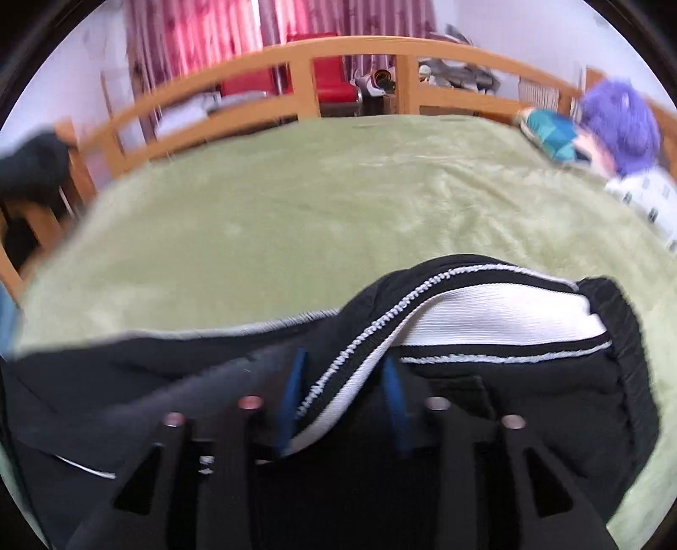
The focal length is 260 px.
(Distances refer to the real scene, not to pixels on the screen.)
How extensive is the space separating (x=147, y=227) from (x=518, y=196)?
1.932 feet

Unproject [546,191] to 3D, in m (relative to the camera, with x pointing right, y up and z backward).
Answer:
(0.341, 0.164, -0.319)

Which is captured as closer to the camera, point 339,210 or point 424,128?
point 339,210

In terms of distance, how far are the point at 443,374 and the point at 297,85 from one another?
27.32 inches

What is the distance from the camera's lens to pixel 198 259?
10.44 inches

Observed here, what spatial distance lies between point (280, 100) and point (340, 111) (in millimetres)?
804

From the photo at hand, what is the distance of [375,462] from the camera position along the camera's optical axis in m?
0.107

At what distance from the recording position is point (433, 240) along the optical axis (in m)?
0.247

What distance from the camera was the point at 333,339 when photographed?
0.105 meters

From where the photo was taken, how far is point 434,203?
0.292 m

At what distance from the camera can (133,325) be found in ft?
0.681

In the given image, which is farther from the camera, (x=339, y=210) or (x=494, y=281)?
(x=339, y=210)

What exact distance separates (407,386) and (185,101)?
199.1 cm

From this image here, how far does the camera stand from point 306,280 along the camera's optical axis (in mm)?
226

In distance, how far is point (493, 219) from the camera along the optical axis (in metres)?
0.266

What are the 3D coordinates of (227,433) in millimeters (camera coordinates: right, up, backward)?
(-33, -41, -61)

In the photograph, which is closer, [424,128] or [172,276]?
[172,276]
